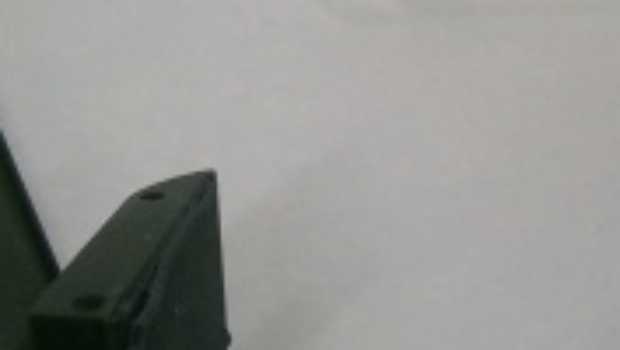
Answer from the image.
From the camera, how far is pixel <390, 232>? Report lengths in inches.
From the lens, pixel <390, 232> is about 6.9in away.
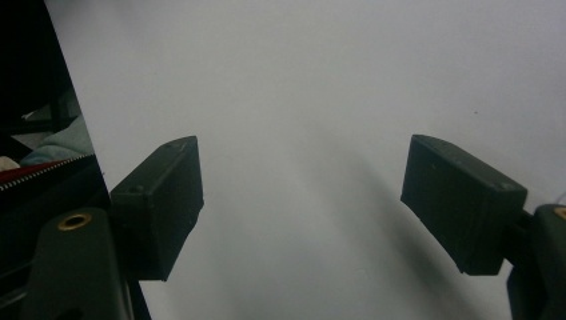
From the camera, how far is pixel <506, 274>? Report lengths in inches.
From the lens, pixel <506, 274> is about 3.9in away.
